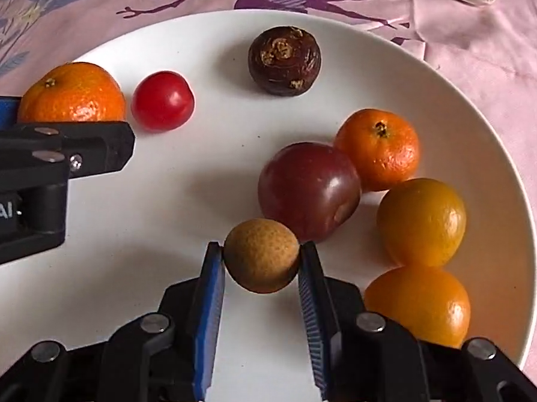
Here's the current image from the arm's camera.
Does dragging the tomato near <163, 100> leftward take it away from the middle of the image? yes
If you stuck a marker halfway between the dark red plum and the tomato near <163, 100>, which side of the marker would the tomato near <163, 100> be on, right or left? left
Suppose a depth sensor read the dark brown wrinkled fruit near <285, 60> as exactly as far away as the dark red plum, and the reading for the dark red plum was accurate. Was the reading for the dark brown wrinkled fruit near <285, 60> too low or too high? too low
